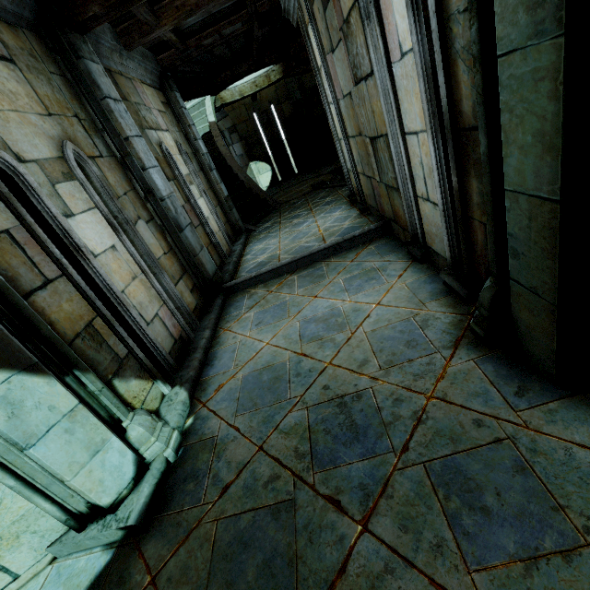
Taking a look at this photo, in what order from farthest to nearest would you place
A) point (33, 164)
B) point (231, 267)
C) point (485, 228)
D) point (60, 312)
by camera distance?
1. point (231, 267)
2. point (33, 164)
3. point (60, 312)
4. point (485, 228)

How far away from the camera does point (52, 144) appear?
286 cm

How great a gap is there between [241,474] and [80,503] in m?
1.11

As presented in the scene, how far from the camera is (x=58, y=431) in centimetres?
188

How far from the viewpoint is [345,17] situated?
3355 mm

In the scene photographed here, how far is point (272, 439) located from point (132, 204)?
3.36m

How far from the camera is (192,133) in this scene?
712 cm

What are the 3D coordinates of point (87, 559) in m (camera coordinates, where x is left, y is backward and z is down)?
(1.45, -2.05, 1.84)

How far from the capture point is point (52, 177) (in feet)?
8.89

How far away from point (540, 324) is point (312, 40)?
604 centimetres

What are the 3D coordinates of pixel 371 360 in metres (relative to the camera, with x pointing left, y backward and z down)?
(-0.68, -2.60, 0.58)

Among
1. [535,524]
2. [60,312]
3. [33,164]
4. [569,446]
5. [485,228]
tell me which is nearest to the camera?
[535,524]

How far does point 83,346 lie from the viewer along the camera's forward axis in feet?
7.86

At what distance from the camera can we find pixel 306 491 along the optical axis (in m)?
1.87

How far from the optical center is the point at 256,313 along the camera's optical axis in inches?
165

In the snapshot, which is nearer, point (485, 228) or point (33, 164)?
point (485, 228)

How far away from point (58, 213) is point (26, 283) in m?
0.78

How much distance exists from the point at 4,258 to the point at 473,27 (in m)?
3.15

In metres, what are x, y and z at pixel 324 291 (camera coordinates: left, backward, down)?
(-0.40, -3.97, -0.04)

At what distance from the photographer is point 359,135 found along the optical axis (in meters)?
4.58

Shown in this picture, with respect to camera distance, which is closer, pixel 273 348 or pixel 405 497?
pixel 405 497

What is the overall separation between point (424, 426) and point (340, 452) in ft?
1.91

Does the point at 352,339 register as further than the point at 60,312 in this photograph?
Yes
